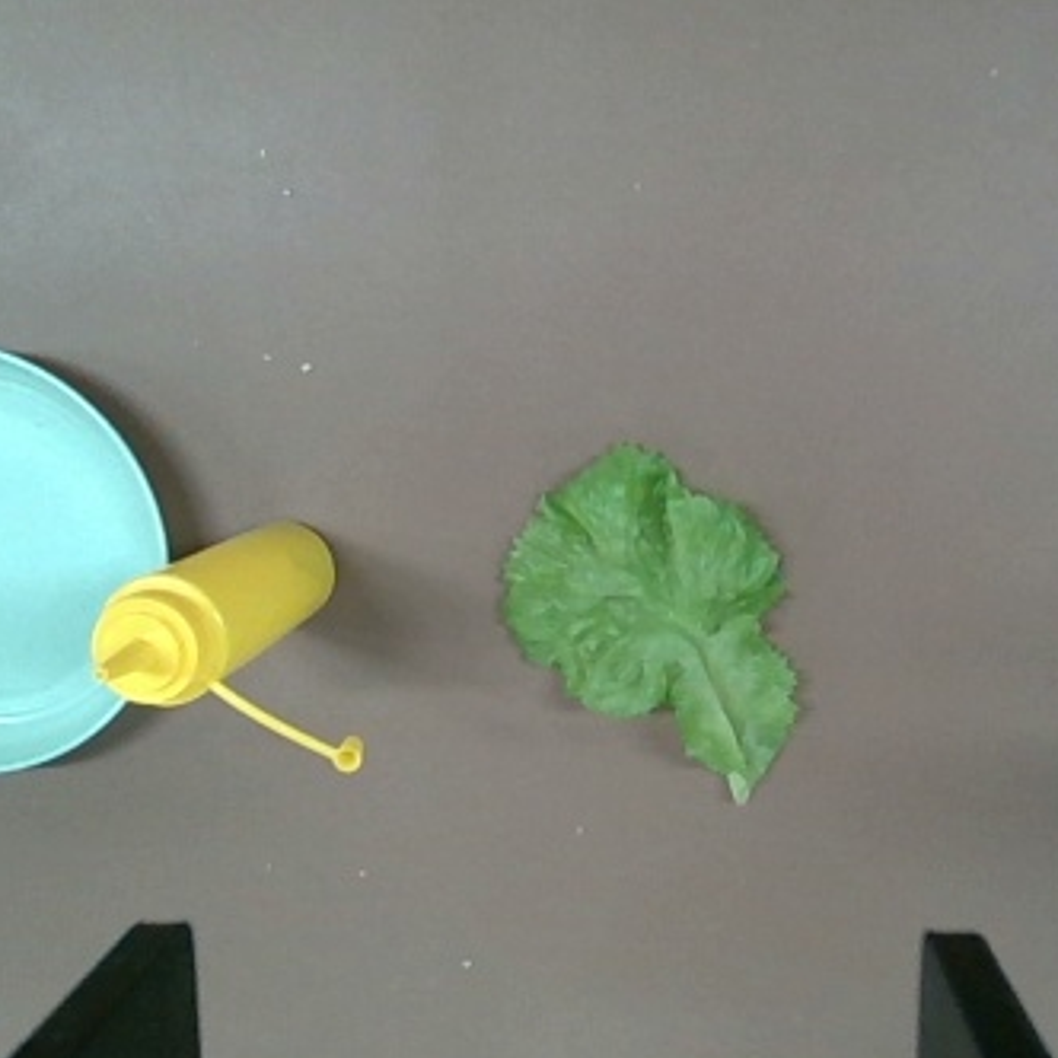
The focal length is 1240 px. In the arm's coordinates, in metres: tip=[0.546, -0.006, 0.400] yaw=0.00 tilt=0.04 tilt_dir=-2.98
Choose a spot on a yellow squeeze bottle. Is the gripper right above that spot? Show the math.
Yellow squeeze bottle: at (215, 616)
Spot straight below the gripper: (653, 539)
Gap right in the image ≈ -0.149 m
Gap up in the image ≈ -0.008 m
Image right, in the arm's axes = (cos(yaw), sin(yaw)) = (cos(0.00), sin(0.00)) = (1.000, 0.000)
Image up, in the arm's axes = (-sin(yaw), cos(yaw)) = (0.000, 1.000)
Move = gap right × image right + gap up × image up = -0.149 × (1.000, 0.000) + (-0.008) × (0.000, 1.000) = (-0.149, -0.008) m
Target = tip + move = (0.546, -0.006) + (-0.149, -0.008) = (0.397, -0.014) m
Distance to move = √((-0.149)² + (-0.008)²) = 0.149 m
Lined up (within 0.02 m)? 0.149 ≥ 0.02, so no
